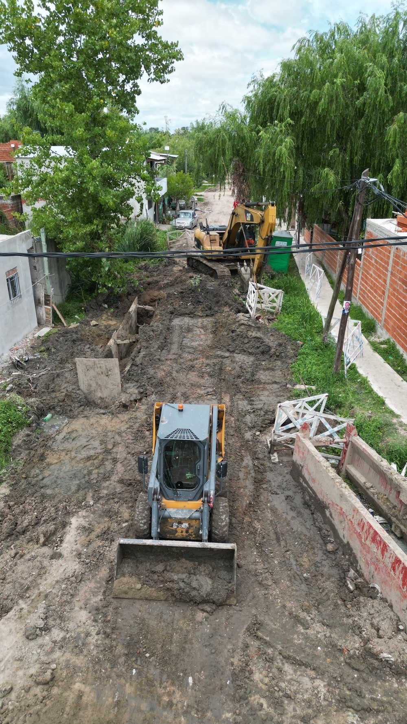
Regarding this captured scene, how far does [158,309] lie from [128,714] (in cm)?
1399

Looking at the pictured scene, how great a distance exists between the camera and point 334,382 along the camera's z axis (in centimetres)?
1189

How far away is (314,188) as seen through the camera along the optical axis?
64.9 ft

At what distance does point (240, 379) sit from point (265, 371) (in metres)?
0.86

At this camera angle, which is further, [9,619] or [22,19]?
[22,19]

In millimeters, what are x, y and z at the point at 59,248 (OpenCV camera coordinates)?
(-5565, -4385, 18422)

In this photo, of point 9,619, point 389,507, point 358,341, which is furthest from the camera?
point 358,341

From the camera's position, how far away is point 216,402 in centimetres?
1147

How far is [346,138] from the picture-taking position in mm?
19500

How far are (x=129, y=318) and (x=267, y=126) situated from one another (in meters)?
11.5

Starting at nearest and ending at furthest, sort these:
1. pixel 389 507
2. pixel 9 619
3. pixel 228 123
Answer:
pixel 9 619 < pixel 389 507 < pixel 228 123

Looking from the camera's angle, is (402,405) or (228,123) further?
(228,123)

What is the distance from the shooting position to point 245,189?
970 inches

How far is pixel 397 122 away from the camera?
17.5 meters

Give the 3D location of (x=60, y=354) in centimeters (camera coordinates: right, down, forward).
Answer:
(-421, -21, 1406)

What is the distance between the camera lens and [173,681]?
5527mm

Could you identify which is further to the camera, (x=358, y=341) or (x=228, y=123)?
(x=228, y=123)

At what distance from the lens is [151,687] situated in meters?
5.46

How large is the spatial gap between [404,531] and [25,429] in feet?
25.7

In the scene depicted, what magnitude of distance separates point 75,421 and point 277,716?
287 inches

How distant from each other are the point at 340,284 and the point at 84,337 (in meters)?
8.08

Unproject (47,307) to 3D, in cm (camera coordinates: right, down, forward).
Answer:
(-550, -191, 1673)

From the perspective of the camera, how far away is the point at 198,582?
6562 millimetres
